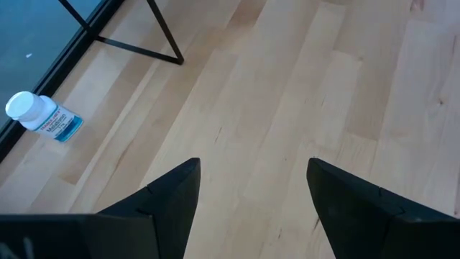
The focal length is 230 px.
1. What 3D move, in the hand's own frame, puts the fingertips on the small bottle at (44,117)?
left: 276mm, down: 37mm, forward: 214mm
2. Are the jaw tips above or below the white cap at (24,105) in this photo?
below
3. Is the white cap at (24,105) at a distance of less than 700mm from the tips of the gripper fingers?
yes
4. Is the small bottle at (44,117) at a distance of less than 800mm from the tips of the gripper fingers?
yes
